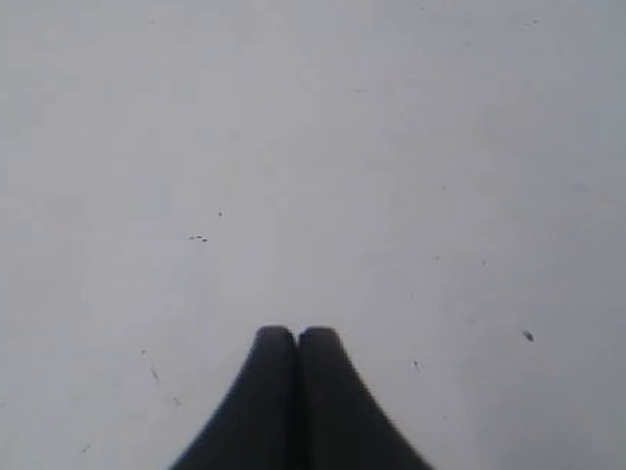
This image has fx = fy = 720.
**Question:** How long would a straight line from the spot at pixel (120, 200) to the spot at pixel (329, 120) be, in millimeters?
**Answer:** 108 mm

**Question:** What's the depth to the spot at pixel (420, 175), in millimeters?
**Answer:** 310 mm

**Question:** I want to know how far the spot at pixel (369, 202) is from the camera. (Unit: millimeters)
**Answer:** 306 mm

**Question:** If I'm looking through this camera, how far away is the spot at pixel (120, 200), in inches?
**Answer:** 13.4 in

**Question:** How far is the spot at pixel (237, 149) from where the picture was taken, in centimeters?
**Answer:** 34.8 cm

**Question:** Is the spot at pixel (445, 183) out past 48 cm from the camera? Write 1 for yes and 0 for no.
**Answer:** 0

